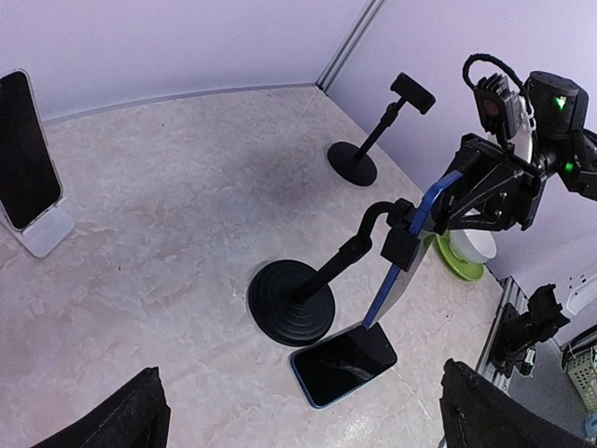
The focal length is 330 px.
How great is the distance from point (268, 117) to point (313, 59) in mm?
278

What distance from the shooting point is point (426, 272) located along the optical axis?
22.41 inches

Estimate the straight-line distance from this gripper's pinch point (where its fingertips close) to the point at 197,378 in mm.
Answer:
251

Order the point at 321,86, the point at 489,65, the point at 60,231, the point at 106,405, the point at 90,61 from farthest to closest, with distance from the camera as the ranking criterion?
the point at 321,86
the point at 489,65
the point at 90,61
the point at 60,231
the point at 106,405

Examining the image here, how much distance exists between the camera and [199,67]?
1.825 feet

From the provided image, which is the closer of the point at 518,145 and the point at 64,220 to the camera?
the point at 518,145

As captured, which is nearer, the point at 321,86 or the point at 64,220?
the point at 64,220

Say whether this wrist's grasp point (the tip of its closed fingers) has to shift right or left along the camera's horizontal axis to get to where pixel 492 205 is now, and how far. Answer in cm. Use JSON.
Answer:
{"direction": "right", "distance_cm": 17.5}

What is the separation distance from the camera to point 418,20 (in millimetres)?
661

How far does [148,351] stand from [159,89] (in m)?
0.459

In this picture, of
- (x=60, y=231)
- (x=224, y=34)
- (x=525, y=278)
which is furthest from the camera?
(x=525, y=278)

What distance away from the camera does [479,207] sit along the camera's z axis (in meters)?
0.279

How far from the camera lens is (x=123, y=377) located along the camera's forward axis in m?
0.262

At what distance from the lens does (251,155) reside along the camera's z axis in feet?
1.771

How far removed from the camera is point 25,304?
0.247 meters

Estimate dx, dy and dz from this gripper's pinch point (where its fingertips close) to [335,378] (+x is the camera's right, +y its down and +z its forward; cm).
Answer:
(4.1, 13.1, 26.5)

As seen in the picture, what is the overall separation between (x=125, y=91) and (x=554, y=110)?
24.14 inches

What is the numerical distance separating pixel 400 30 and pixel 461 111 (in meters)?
0.254

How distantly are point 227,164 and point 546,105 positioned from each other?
440 millimetres

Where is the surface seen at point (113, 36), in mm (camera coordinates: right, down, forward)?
(-276, -278, 379)

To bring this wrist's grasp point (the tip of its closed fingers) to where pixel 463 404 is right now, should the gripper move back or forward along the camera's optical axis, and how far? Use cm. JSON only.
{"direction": "back", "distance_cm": 1.7}

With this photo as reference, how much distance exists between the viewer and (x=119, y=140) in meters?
0.427

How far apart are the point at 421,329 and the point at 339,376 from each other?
0.186 meters

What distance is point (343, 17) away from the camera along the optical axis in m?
0.697

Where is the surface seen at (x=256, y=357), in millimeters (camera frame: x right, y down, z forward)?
(-48, 145, 341)

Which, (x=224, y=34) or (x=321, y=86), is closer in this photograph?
(x=224, y=34)

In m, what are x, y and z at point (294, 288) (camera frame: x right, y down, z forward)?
(-0.006, 0.079, 0.400)
